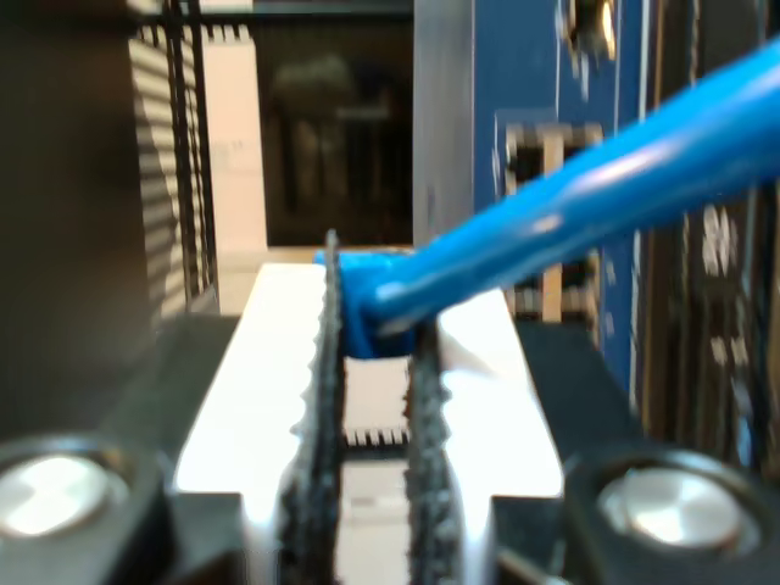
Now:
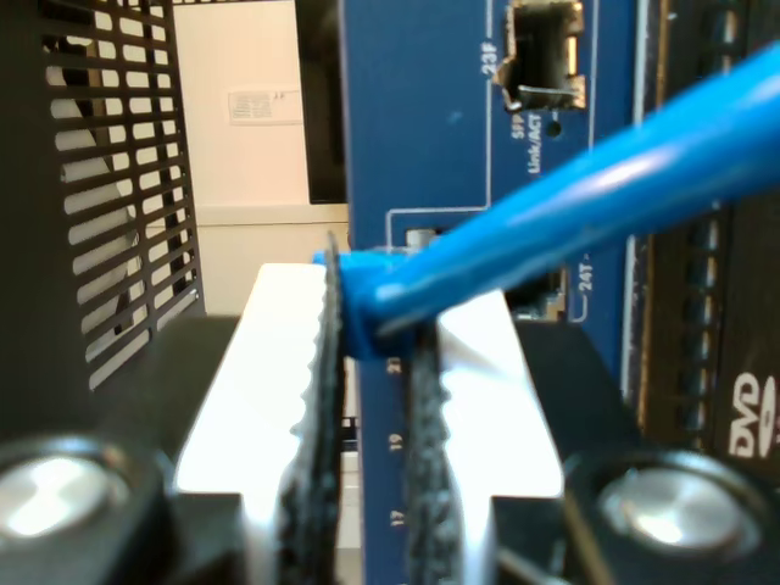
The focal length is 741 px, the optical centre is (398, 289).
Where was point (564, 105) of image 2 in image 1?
[603, 57]
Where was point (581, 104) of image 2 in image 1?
[613, 56]
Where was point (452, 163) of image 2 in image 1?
[536, 91]
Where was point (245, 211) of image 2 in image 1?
hidden
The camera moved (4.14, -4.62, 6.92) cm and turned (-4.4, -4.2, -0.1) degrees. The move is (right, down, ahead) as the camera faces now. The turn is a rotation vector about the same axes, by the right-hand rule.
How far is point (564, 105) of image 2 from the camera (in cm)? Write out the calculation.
Same point in image 1: (603, 57)
Lens distortion: small
Without the rotation = (603, 57) rotated by (4.4, 4.2, 0.1) degrees = (670, -13)
Disparity in y = -13 − 105 = -118 px
Pixels from centre = -13 − 289 = -302 px
Depth = (focal length × move down − pixels from centre × move ahead) ÷ disparity = (741 × (-4.62) − (-302) × 6.92) ÷ (-118) = (-3423.42 − (-2089.84)) ÷ (-118) = -1333.58 ÷ (-118) = 11.3 cm
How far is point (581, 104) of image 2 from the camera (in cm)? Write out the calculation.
Same point in image 1: (613, 56)
Lens distortion: small
Without the rotation = (613, 56) rotated by (4.4, 4.2, 0.1) degrees = (681, -15)
Disparity in y = -15 − 104 = -119 px
Pixels from centre = -15 − 289 = -304 px
Depth = (focal length × move down − pixels from centre × move ahead) ÷ disparity = (741 × (-4.62) − (-304) × 6.92) ÷ (-119) = (-3423.42 − (-2103.68)) ÷ (-119) = -1319.74 ÷ (-119) = 11.1 cm
